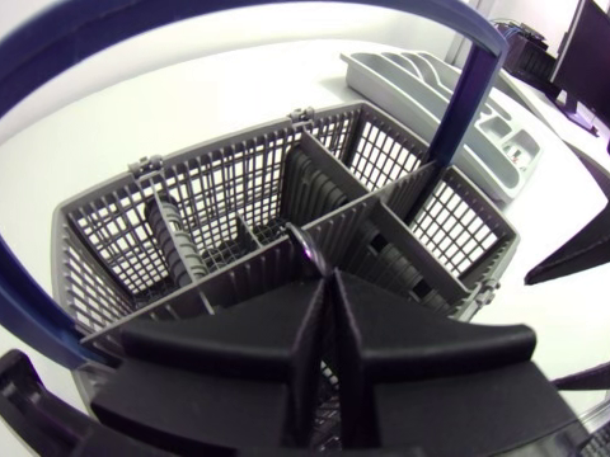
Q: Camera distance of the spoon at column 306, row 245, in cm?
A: 10.4
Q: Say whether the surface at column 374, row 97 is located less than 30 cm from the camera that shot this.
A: Nope.
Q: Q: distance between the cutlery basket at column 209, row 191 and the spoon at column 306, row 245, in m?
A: 0.099
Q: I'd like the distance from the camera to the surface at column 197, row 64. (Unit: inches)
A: 17.8
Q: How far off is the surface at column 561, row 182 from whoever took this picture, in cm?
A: 41.7
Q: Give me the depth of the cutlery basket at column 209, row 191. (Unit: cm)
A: 17.6
